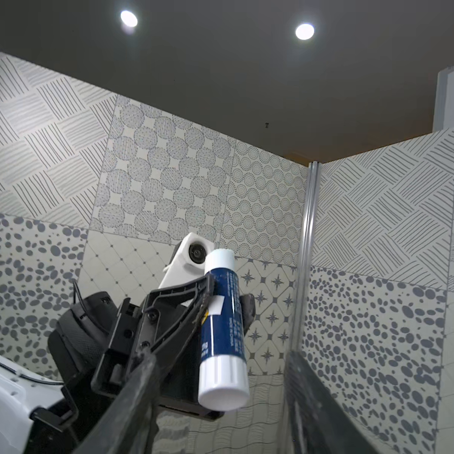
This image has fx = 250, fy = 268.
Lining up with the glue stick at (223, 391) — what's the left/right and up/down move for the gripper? Right: 0.2 centimeters, down: 3.1 centimeters
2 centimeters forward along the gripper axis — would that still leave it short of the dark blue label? Yes
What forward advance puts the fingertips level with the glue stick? 1.1 centimeters
